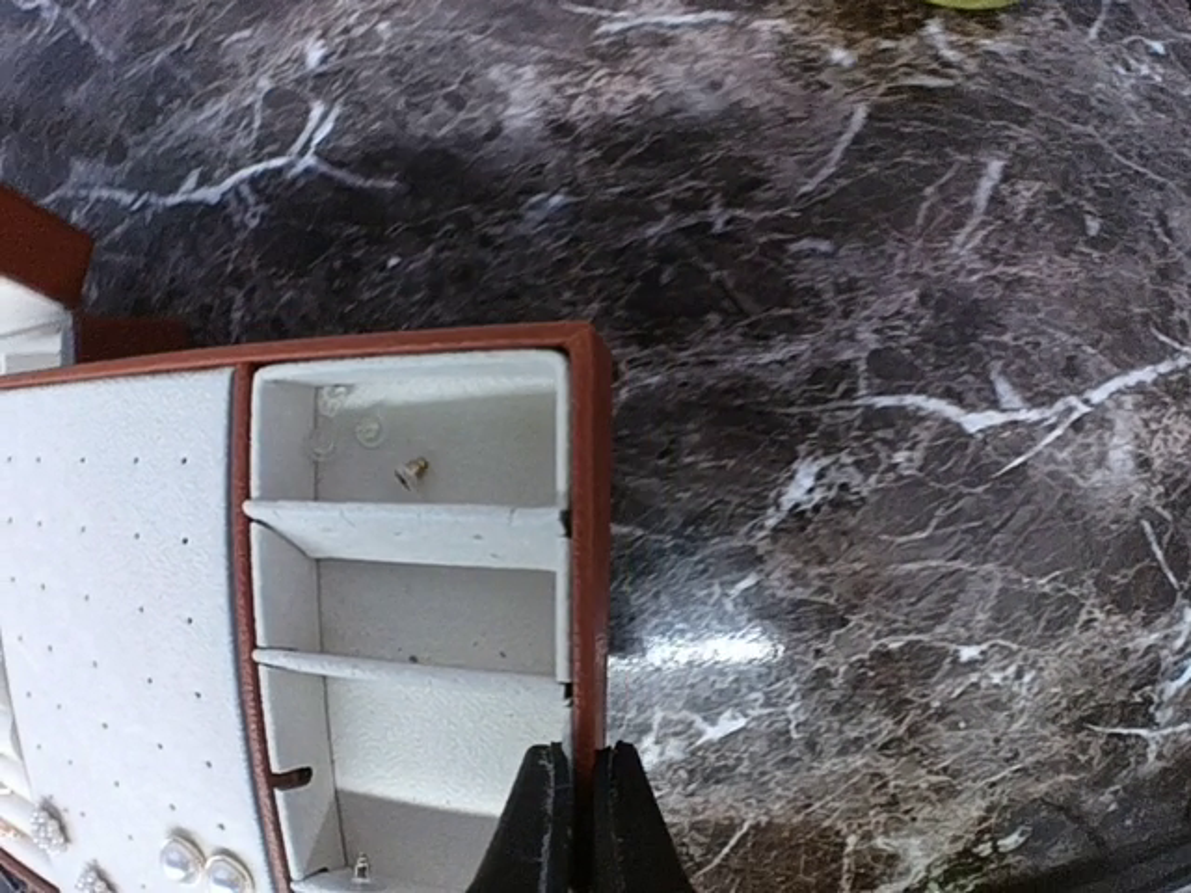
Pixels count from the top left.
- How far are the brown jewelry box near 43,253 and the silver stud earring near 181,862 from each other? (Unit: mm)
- roughly 182 mm
